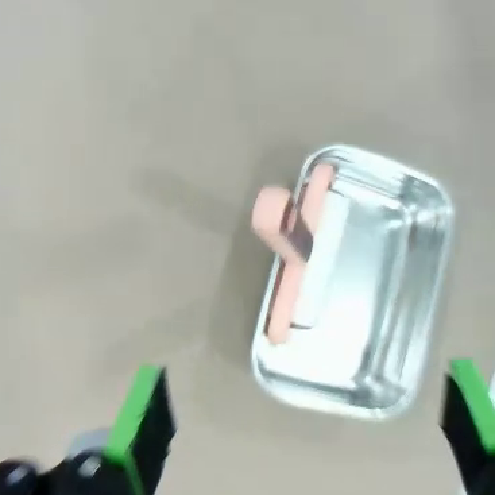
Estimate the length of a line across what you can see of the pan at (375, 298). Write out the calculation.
Real span: about 19.1 cm
Edge pixels: (322, 411), (390, 159)
Span in pixels = sqrt((390 - 322)^2 + (411 - 159)^2) = 261 px
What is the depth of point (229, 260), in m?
0.381
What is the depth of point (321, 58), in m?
0.421
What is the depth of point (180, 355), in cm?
36.4
